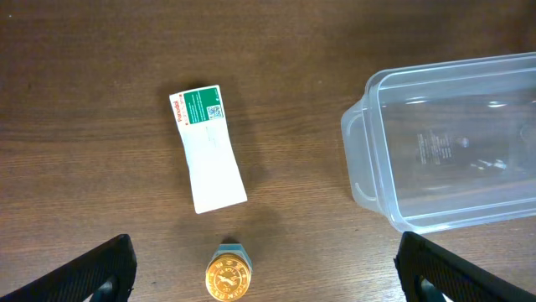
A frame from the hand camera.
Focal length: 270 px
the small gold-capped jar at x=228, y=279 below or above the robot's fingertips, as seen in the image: below
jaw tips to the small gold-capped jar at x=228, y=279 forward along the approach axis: 3.5 in
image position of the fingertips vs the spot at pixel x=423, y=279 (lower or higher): higher
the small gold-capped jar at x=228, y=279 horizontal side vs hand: left
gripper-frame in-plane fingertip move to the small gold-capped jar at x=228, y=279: left: 1.4 in, down: 5.1 in
